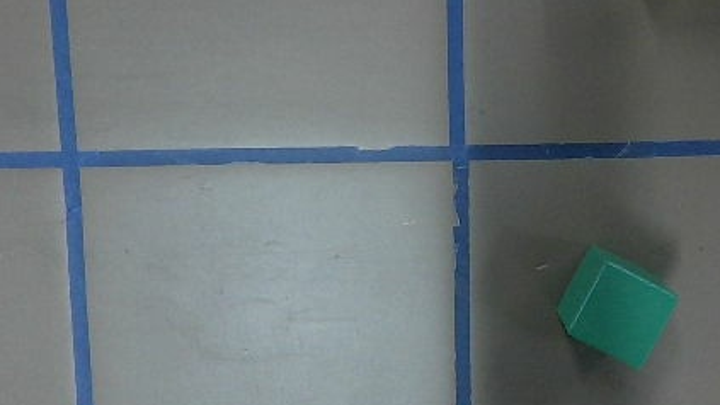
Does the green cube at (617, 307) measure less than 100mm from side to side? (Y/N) Y
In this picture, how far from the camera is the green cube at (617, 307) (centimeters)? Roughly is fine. 46cm
